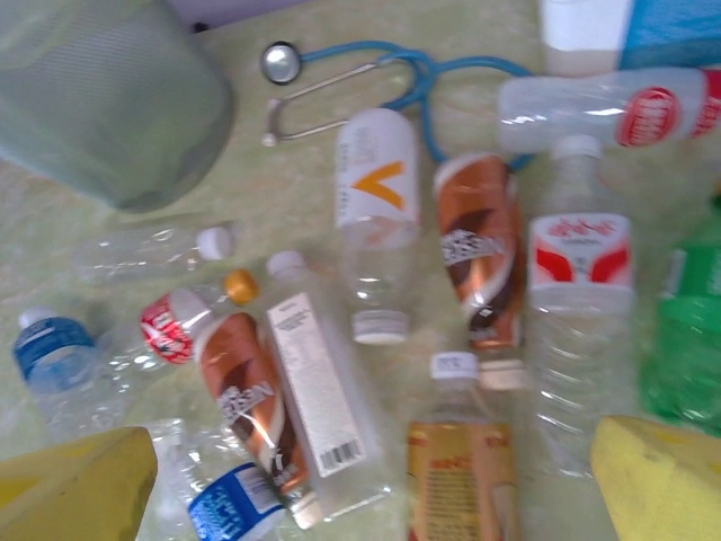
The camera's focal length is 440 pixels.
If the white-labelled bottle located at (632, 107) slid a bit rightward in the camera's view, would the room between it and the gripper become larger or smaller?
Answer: Larger
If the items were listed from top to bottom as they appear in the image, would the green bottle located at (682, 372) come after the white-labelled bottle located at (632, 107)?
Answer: Yes
